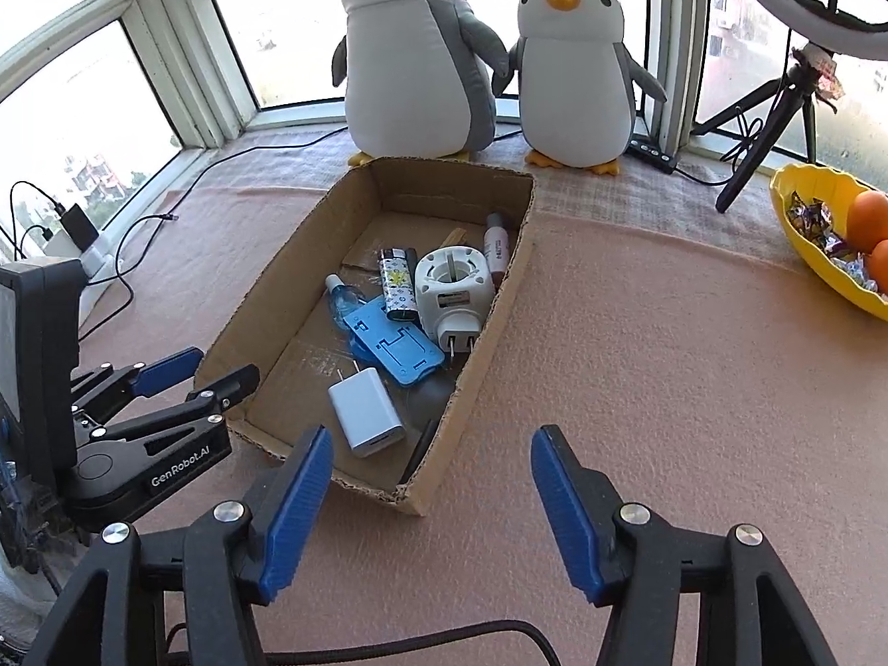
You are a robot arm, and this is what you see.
Operator: Length of the white charger at (360, 399) (longest side) in cm? Return JSON.
Robot: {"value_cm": 5}
